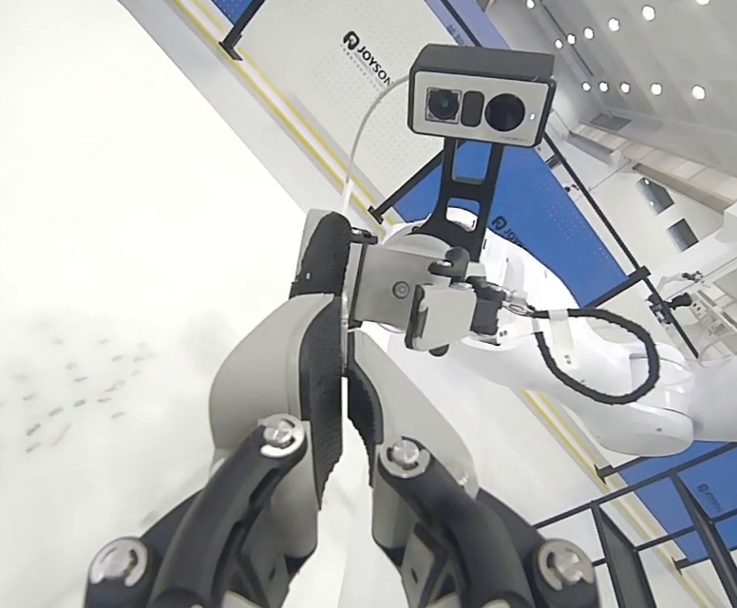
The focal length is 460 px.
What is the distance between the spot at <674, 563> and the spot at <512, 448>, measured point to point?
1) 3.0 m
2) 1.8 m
1
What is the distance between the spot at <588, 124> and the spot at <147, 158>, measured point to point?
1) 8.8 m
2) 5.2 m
1
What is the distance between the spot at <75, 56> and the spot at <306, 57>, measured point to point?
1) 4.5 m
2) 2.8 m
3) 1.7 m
2
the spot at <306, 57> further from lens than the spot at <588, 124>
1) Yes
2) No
2
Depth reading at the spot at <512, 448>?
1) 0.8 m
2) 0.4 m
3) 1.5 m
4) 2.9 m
4
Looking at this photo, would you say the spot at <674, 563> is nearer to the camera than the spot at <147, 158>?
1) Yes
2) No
2
